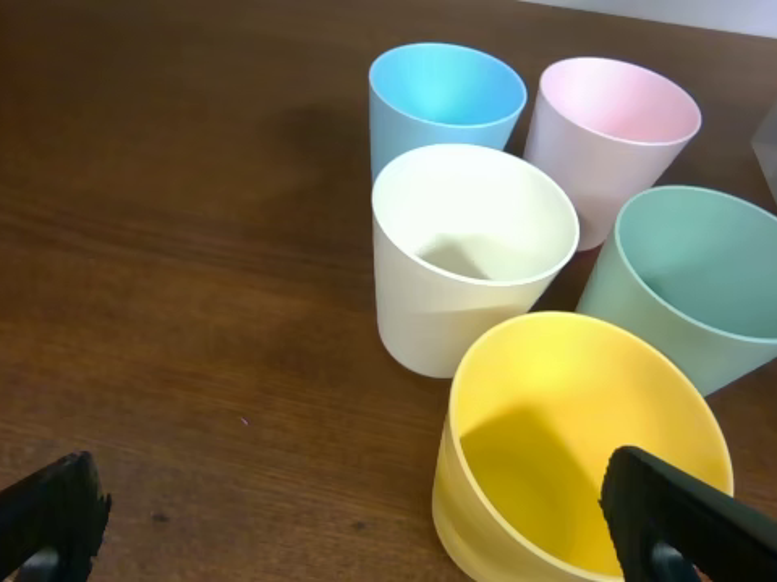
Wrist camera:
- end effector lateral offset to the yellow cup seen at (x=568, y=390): Right 2.9 inches
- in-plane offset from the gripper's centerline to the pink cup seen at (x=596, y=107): Right 5.1 inches, then up 1.5 inches
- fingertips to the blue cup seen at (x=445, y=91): Right 1.8 inches, then up 1.8 inches, then forward 9.2 inches
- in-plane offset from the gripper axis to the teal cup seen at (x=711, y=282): Right 6.1 inches, then down 1.0 inches
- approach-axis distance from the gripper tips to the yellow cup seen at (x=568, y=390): 3.1 inches
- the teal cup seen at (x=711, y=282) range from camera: 9.1 inches
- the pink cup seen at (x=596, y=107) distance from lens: 11.3 inches
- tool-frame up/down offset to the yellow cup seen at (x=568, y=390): Down 1.6 inches
